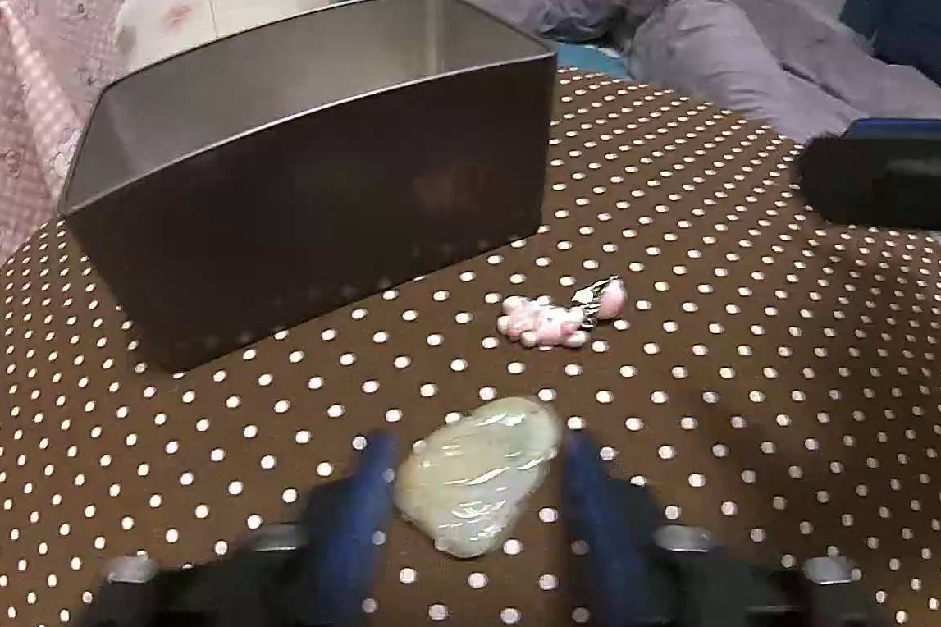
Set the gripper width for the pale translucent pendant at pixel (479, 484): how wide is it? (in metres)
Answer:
0.028 m.
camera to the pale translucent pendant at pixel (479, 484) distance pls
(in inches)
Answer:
4.3 in.
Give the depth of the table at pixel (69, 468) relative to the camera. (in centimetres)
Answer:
11.5 cm.
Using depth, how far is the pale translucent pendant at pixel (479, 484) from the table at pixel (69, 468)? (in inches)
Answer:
5.1 in.
